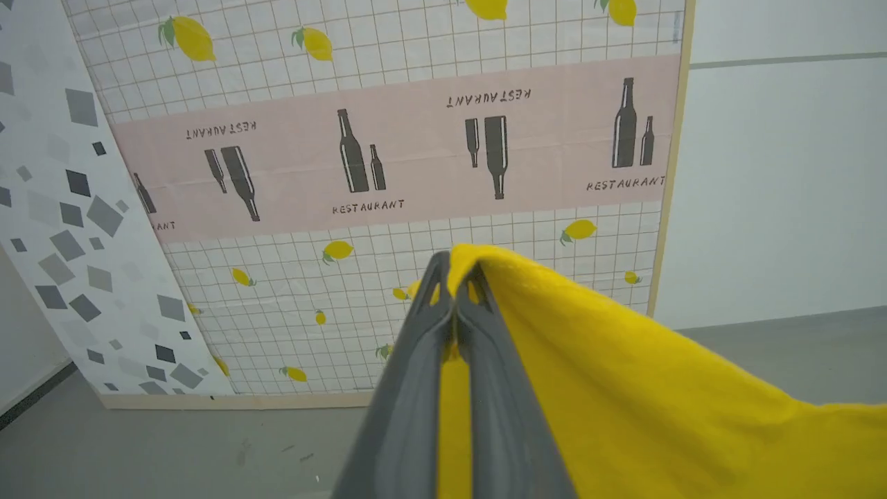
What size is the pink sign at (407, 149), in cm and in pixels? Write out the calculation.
True span ≈ 122.8 cm
Edges: (132, 174), (670, 127)
Span in the image = √((670 − 132)² + (174 − 127)²) = 540 px
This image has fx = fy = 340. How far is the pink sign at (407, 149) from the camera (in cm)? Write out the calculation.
Depth = focal length × true span ÷ span in the image = 340 × 122.8 ÷ 540 = 77.3 cm
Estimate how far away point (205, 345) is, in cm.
98.0
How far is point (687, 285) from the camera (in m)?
1.045
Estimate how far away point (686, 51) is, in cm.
65.3
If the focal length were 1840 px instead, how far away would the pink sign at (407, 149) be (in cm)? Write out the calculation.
Depth = focal length × true span ÷ span in the image = 1840 × 122.8 ÷ 540 = 418.4 cm
